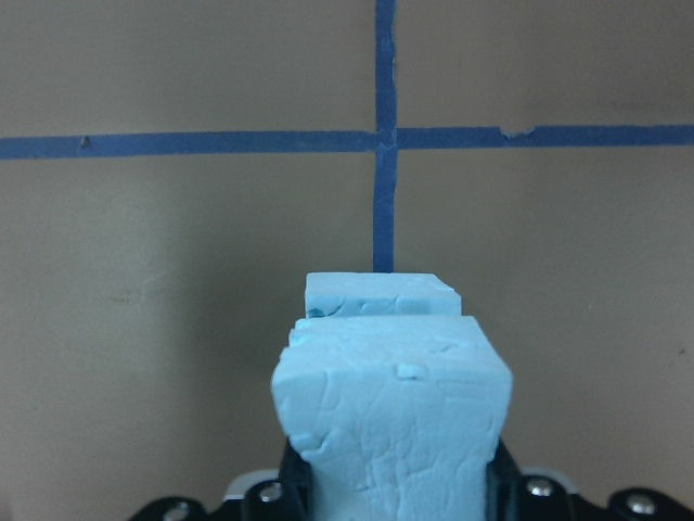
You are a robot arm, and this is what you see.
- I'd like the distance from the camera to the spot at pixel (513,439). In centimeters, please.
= 25.9
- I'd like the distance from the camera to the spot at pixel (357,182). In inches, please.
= 9.4
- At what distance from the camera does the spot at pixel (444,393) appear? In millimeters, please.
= 125
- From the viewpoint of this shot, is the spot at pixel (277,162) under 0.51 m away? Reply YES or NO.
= YES
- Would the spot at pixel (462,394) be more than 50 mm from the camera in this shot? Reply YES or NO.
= YES
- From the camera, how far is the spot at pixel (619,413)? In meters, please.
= 0.259
